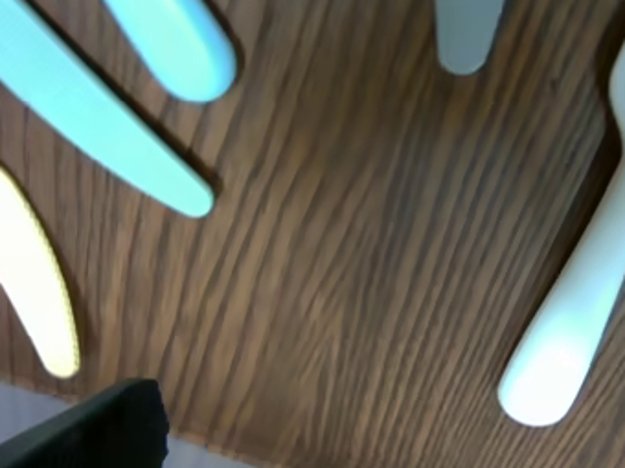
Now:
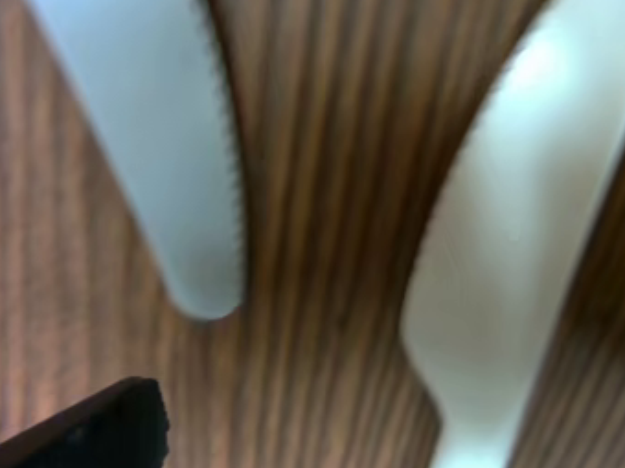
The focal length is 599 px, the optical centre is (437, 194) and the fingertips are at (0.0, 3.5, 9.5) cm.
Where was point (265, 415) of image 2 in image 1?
[475, 164]
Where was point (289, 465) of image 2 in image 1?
[482, 207]
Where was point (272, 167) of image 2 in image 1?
out of view
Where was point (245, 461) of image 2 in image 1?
[448, 205]
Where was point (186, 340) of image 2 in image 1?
[431, 96]
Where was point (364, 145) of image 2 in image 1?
out of view
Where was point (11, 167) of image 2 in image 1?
out of view
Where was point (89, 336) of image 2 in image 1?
[353, 93]
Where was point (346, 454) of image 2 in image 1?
[529, 199]
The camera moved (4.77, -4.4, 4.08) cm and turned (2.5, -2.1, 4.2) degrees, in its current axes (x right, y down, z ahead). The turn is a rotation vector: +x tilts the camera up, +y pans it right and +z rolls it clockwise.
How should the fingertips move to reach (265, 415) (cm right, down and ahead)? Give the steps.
Match in image 1: (475, 164)
Lens distortion: small
Corrected for the turn = (475, 164) rotated by (-2.5, 2.1, -4.2) degrees = (496, 187)
Shift in x = 496 - 265 = 231 px
Pixels from centre = 496 - 437 = 59 px
Depth = (focal length · move right - pixels from centre · move ahead) / shift = (599 · 4.77 - 59 · 4.08) / 231 = (2857.23 - 240.72) / 231 = 2616.51 / 231 = 11.3 cm
Right of the camera = (x - centre x) · depth / focal length = (265 - 437) · 11.3 / 599 = -3.2 cm
Down from the camera = (y - centre y) · depth / focal length = (415 - 194) · 11.3 / 599 = 4.2 cm
From the fingertips = (right, down, depth) - fingertips = (-3.2, 4.2, 11.3) - (0.0, 3.5, 9.5) = (-3.2, 0.7, 1.8) cm
If I closed now, would that point be between the fingertips? maybe
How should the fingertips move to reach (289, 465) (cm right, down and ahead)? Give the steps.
Match in image 1: (482, 207)
Lens distortion: small
Corrected for the turn = (482, 207) rotated by (-2.5, 2.1, -4.2) degrees = (506, 229)
Shift in y = 229 - 465 = -236 px
Pixels from centre = 229 - 194 = 35 px
Depth = (focal length · move down - pixels from centre · move ahead) / shift = (599 · (-4.4) - 35 · 4.08) / (-236) = (-2635.6 - 142.8) / (-236) = -2778.4 / (-236) = 11.8 cm
Right of the camera = (x - centre x) · depth / focal length = (289 - 437) · 11.8 / 599 = -2.9 cm
Down from the camera = (y - centre y) · depth / focal length = (465 - 194) · 11.8 / 599 = 5.3 cm
From the fingertips = (right, down, depth) - fingertips = (-2.9, 5.3, 11.8) - (0.0, 3.5, 9.5) = (-2.9, 1.8, 2.3) cm
If I closed now, would that point be between the fingertips? no
